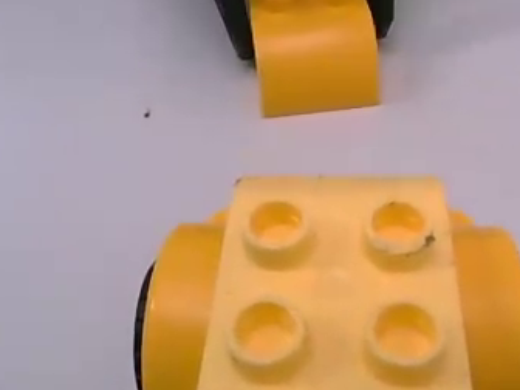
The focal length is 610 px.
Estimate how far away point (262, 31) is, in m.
0.156
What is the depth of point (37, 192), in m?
0.146
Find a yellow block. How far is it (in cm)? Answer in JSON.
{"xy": [311, 13], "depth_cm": 16.0}
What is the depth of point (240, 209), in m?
0.087
